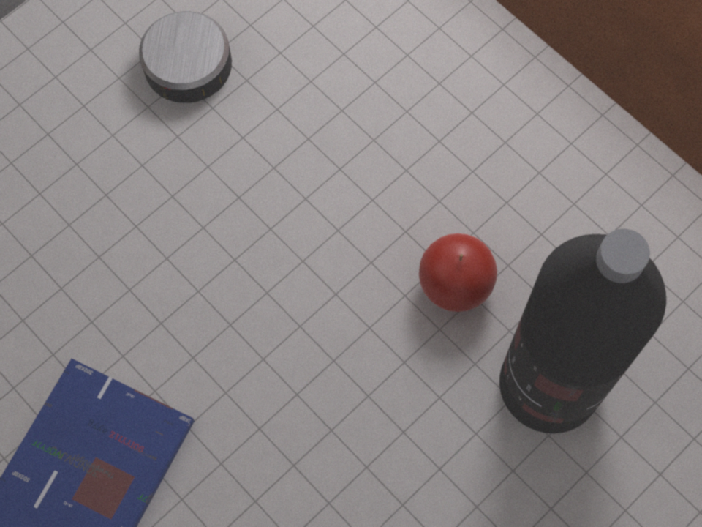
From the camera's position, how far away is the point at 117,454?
969 millimetres

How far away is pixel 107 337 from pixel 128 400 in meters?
0.065

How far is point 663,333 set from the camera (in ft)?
3.325

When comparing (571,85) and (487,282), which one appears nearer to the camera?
(487,282)

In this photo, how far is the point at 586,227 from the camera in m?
1.050

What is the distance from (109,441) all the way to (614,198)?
0.500 metres

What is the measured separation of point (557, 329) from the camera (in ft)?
2.519

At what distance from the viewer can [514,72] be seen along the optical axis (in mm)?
1109

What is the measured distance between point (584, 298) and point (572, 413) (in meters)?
0.202

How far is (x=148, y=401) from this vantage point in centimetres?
98.5

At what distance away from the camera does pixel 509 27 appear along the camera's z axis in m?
1.127

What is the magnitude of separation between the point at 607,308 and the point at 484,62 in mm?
438

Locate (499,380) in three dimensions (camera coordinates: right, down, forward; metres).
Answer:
(0.128, 0.101, 1.000)

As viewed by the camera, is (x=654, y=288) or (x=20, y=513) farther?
(x=20, y=513)

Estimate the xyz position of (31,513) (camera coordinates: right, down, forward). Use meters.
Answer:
(-0.264, 0.206, 0.953)

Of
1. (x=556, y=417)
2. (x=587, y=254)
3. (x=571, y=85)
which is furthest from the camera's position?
(x=571, y=85)

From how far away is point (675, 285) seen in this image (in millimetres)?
1029
